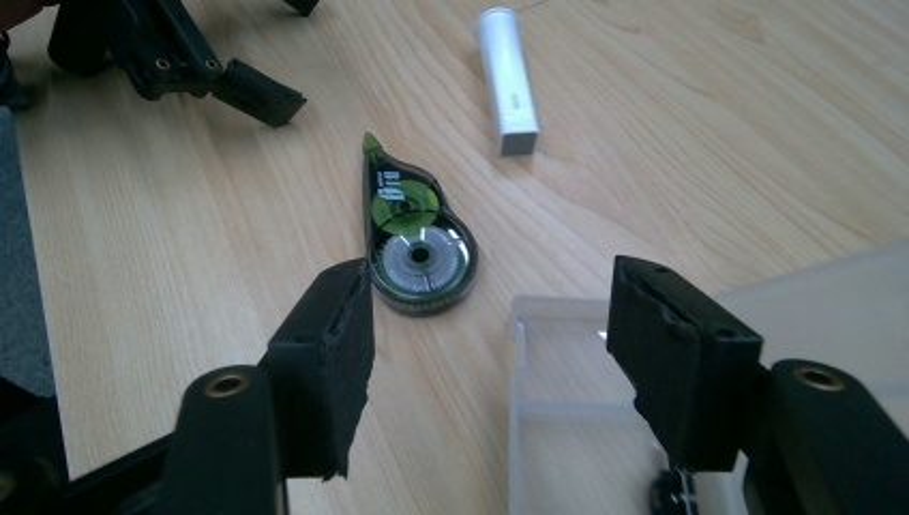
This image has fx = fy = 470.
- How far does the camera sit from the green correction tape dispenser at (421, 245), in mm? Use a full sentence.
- The range from the camera to the green correction tape dispenser at (421, 245) is 205 mm.
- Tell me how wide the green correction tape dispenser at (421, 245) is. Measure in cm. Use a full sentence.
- The real width of the green correction tape dispenser at (421, 245) is roughly 4.3 cm.
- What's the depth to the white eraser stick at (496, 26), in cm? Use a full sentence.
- From the lens, the white eraser stick at (496, 26) is about 26.0 cm away.
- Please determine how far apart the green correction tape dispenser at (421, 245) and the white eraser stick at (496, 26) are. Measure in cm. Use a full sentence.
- The straight-line distance between the green correction tape dispenser at (421, 245) and the white eraser stick at (496, 26) is 14.0 cm.
